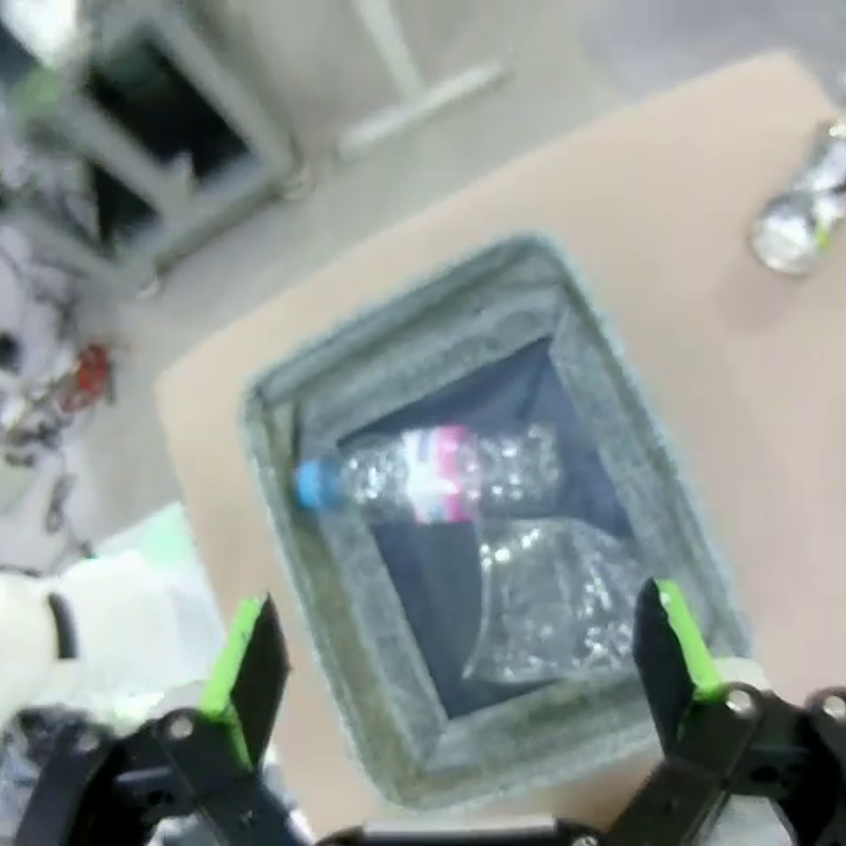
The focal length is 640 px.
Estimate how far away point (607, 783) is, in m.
0.351
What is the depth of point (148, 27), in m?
0.959
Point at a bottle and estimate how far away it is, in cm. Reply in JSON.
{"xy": [446, 474], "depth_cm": 36.7}
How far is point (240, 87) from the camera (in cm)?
122.0
